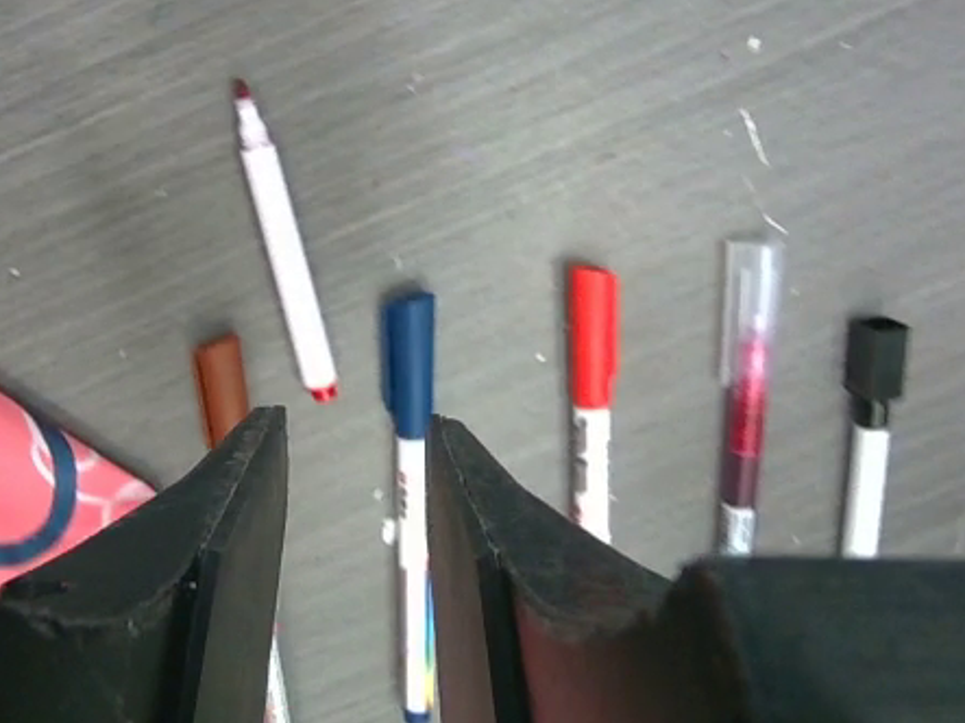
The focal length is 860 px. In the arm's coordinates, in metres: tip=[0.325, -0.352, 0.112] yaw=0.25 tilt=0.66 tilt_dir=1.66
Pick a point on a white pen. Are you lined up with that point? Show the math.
White pen: at (279, 227)
Going straight down, the gripper lands at: (316, 320)
Error right in the picture ≈ -0.009 m
Error up in the picture ≈ 0.025 m
Picture right, in the arm's axes = (cos(yaw), sin(yaw)) = (cos(0.25), sin(0.25)) = (0.969, 0.247)
Picture up, in the arm's axes = (-sin(yaw), cos(yaw)) = (-0.247, 0.969)
Move = error right × picture right + error up × picture up = -0.009 × (0.969, 0.247) + 0.025 × (-0.247, 0.969) = (-0.015, 0.022) m
Target = tip + move = (0.325, -0.352) + (-0.015, 0.022) = (0.310, -0.330) m
Distance to move = √((-0.015)² + 0.022²) = 0.027 m
Lined up (within 0.02 m)? 0.027 ≥ 0.02, so no
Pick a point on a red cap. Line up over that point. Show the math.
Red cap: at (593, 288)
Going straight down, the gripper lands at: (316, 320)
Error right in the picture ≈ 0.075 m
Error up in the picture ≈ 0.009 m
Picture right, in the arm's axes = (cos(yaw), sin(yaw)) = (cos(0.25), sin(0.25)) = (0.969, 0.247)
Picture up, in the arm's axes = (-sin(yaw), cos(yaw)) = (-0.247, 0.969)
Move = error right × picture right + error up × picture up = 0.075 × (0.969, 0.247) + 0.009 × (-0.247, 0.969) = (0.070, 0.027) m
Target = tip + move = (0.325, -0.352) + (0.070, 0.027) = (0.395, -0.325) m
Distance to move = √(0.070² + 0.027²) = 0.075 m
Already lined up (within 0.02 m)? 0.075 ≥ 0.02, so no
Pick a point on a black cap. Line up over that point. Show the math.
Black cap: at (874, 369)
Going straight down, the gripper lands at: (316, 320)
Error right in the picture ≈ 0.164 m
Error up in the picture ≈ -0.017 m
Picture right, in the arm's axes = (cos(yaw), sin(yaw)) = (cos(0.25), sin(0.25)) = (0.969, 0.247)
Picture up, in the arm's axes = (-sin(yaw), cos(yaw)) = (-0.247, 0.969)
Move = error right × picture right + error up × picture up = 0.164 × (0.969, 0.247) + (-0.017) × (-0.247, 0.969) = (0.163, 0.024) m
Target = tip + move = (0.325, -0.352) + (0.163, 0.024) = (0.488, -0.328) m
Distance to move = √(0.163² + 0.024²) = 0.165 m
Already lined up (within 0.02 m)? 0.165 ≥ 0.02, so no
